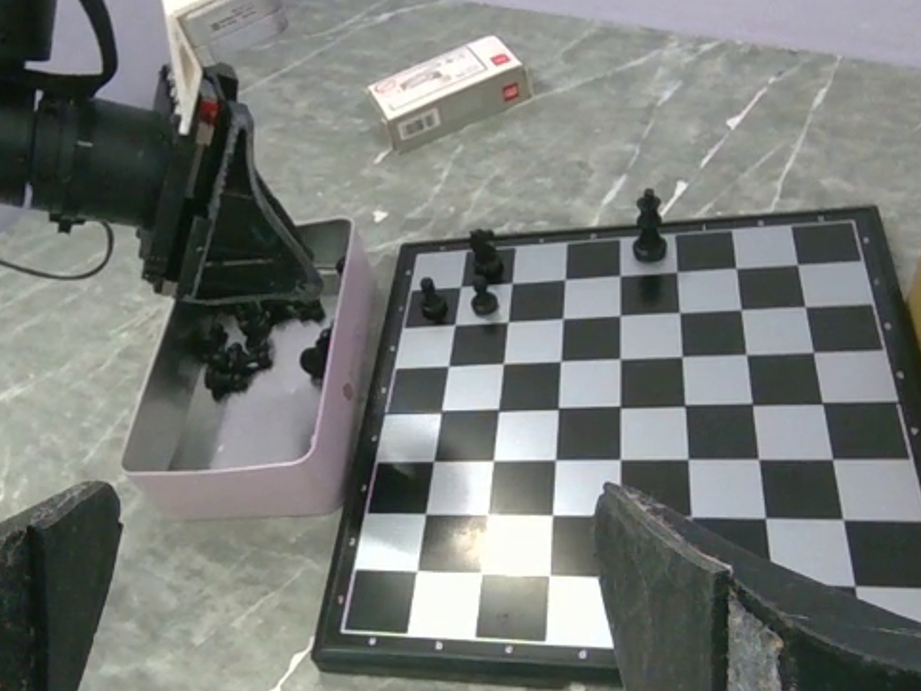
The gripper tips — how far from the board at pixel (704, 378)? -> 32.6 centimetres
From fingertips to the black pawn at pixel (433, 306), what's the distance? -> 36.1 centimetres
